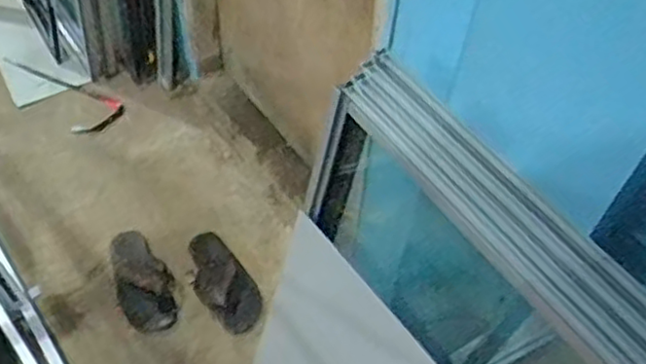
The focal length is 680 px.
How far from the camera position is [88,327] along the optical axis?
1.542 m

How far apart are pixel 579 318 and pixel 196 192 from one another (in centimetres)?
127.9

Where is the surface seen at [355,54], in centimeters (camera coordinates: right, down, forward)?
(6.4, -25.3, 133.6)

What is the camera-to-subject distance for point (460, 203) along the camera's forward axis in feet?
2.471

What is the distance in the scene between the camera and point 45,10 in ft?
6.578

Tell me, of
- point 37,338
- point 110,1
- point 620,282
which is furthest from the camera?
point 110,1

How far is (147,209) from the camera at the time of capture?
178.0cm

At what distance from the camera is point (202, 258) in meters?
1.619

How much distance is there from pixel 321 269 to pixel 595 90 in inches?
19.00

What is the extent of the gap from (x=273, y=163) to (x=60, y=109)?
65.3 cm

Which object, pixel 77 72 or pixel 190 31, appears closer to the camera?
pixel 190 31

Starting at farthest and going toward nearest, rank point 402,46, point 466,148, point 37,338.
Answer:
point 37,338 → point 402,46 → point 466,148

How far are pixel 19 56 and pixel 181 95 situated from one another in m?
0.523

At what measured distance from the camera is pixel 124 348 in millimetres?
1529

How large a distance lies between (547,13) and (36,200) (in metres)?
1.470

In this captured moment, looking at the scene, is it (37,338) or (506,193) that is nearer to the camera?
(506,193)

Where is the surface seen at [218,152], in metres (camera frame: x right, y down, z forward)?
(-0.286, -0.081, 1.850)

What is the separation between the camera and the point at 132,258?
1.605 m

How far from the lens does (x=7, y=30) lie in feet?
6.878

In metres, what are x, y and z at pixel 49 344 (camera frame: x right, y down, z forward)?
(-0.591, 0.350, 1.458)

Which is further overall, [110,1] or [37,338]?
[110,1]

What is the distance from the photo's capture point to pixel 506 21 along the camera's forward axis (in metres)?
0.759

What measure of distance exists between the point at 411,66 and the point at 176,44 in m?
1.047
